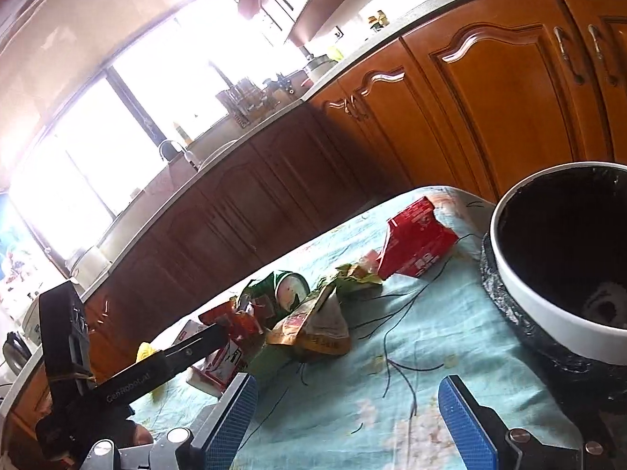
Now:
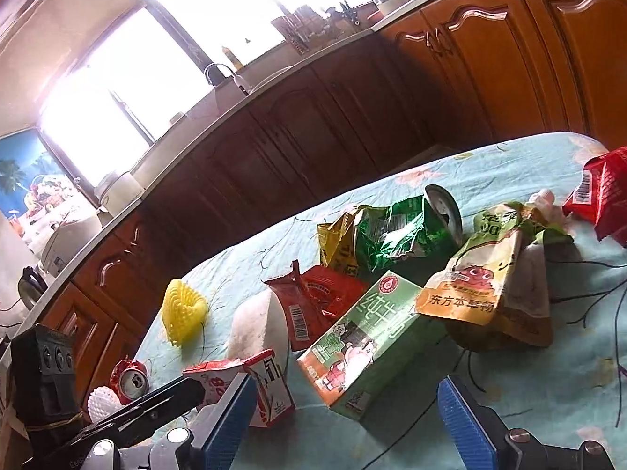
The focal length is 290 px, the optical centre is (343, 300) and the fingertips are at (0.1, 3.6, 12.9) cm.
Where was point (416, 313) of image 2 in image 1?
[266, 344]
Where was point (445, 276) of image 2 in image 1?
[283, 322]
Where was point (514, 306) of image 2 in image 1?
[317, 333]
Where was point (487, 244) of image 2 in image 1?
[314, 298]
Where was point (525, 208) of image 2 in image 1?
[351, 267]
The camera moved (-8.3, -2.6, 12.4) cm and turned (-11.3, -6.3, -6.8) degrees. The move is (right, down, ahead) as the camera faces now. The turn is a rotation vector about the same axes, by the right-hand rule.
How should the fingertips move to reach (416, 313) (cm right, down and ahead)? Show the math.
Same point in image 1: (266, 344)
Lens distortion: small
With the camera's turn undone = (266, 344) rotated by (11.3, 6.3, 6.8) degrees = (299, 279)
Parallax in x = 299 − 416 = -117 px
Pixels from centre = 299 − 343 = -44 px
Depth = (focal length × move right − pixels from centre × move ahead) / parallax = (290 × (-8.3) − (-44) × 12.4) / (-117) = (-2407 − (-545.6)) / (-117) = -1861.4 / (-117) = 15.9 cm
Right of the camera = (x − centre x) × depth / focal length = (416 − 343) × 15.9 / 290 = 4.0 cm
Down from the camera = (y − centre y) × depth / focal length = (313 − 300) × 15.9 / 290 = 0.7 cm
From the fingertips = (right, down, depth) − fingertips = (4.0, 0.7, 15.9) − (0.1, 3.6, 12.9) = (3.9, -2.9, 3.0) cm
Between the fingers? no
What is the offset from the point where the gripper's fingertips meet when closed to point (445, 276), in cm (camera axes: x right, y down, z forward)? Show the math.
Same point in image 1: (283, 322)
Lens distortion: small
With the camera's turn undone = (283, 322) rotated by (11.3, 6.3, 6.8) degrees = (317, 259)
Parallax in x = 317 − 445 = -128 px
Pixels from centre = 317 − 343 = -26 px
Depth = (focal length × move right − pixels from centre × move ahead) / parallax = (290 × (-8.3) − (-26) × 12.4) / (-128) = (-2407 − (-322.4)) / (-128) = -2084.6 / (-128) = 16.3 cm
Right of the camera ≈ 6.0 cm
Down from the camera ≈ -1.4 cm
From the fingertips = (right, down, depth) − fingertips = (6.0, -1.4, 16.3) − (0.1, 3.6, 12.9) = (5.9, -5.0, 3.4) cm
Between the fingers? no
